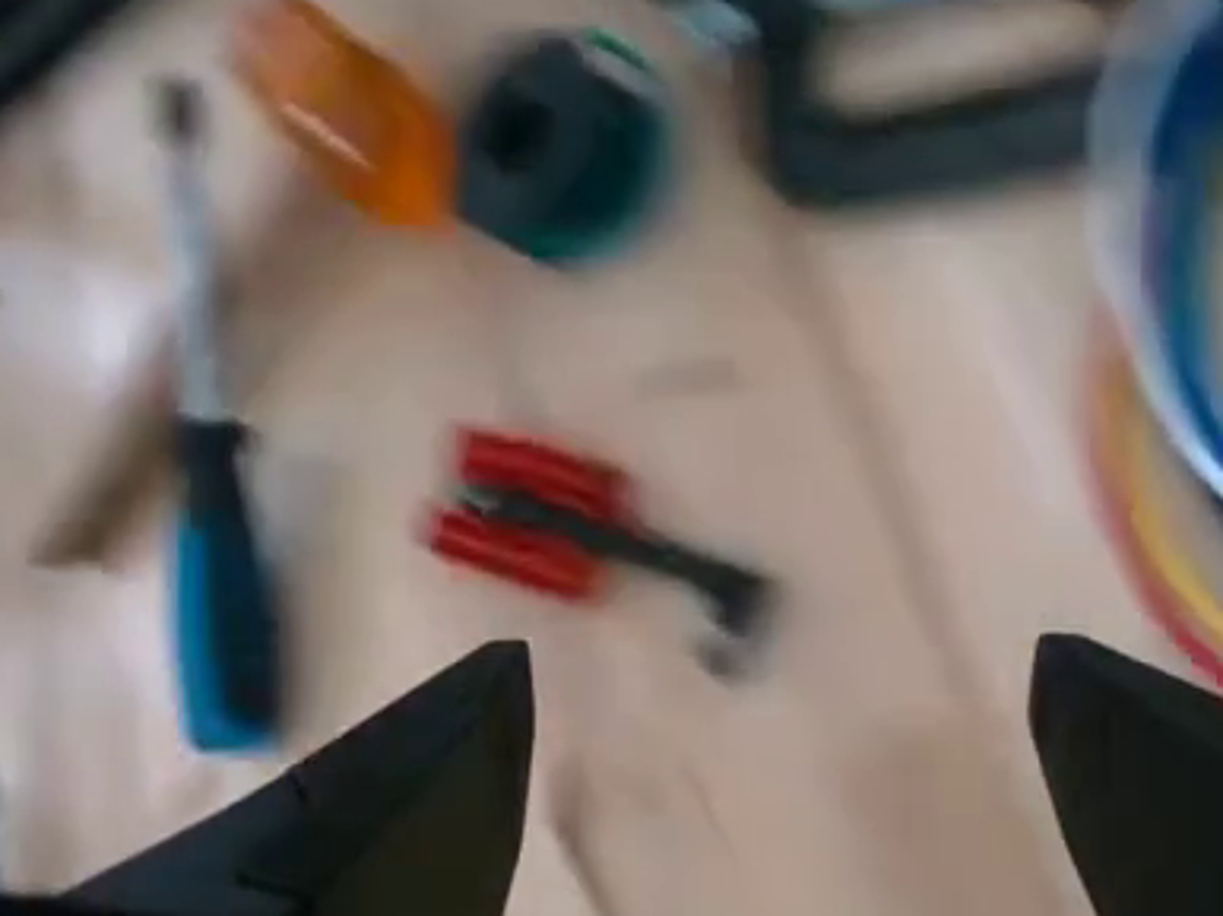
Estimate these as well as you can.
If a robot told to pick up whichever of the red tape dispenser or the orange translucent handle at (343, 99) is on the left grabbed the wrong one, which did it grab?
The red tape dispenser
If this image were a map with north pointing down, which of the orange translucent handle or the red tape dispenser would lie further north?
The red tape dispenser
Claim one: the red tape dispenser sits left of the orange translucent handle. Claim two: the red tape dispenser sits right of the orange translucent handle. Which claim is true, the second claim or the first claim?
The second claim
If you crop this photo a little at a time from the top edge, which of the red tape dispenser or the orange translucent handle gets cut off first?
The orange translucent handle
